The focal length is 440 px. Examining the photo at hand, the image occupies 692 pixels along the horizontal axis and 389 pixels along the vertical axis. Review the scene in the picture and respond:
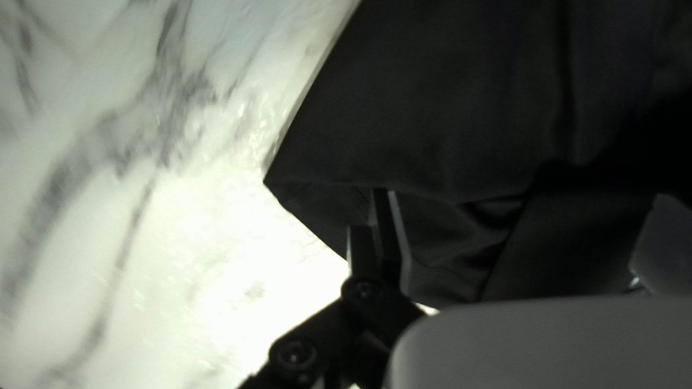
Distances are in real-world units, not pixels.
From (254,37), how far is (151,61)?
51 mm

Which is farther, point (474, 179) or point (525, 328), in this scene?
point (474, 179)

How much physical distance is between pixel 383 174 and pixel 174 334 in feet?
0.51

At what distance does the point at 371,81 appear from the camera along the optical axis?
0.21m

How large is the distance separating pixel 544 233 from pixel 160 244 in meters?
0.20

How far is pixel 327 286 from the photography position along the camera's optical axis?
254 millimetres

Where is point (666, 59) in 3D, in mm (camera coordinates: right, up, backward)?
(162, 68, -229)

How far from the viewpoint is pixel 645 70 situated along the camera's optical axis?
9.01 inches

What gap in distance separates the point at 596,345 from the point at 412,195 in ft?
0.52

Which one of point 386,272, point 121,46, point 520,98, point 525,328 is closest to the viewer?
point 525,328

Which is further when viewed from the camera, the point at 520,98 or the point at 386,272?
the point at 520,98

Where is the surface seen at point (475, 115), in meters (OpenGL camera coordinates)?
(0.064, 0.039, -0.221)

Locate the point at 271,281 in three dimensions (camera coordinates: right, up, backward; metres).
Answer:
(-0.043, -0.050, -0.250)

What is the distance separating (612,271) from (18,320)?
32.4 centimetres

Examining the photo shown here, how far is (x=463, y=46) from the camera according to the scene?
21.0cm

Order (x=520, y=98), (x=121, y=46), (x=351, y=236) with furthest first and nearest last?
(x=520, y=98), (x=121, y=46), (x=351, y=236)

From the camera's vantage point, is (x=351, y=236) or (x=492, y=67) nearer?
(x=351, y=236)

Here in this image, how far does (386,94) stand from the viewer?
212 millimetres

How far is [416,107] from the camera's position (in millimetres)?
214

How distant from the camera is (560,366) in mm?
67

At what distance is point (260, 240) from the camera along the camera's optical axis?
24.1 cm

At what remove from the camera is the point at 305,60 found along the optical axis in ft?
0.70

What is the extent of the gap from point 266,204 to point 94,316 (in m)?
0.12
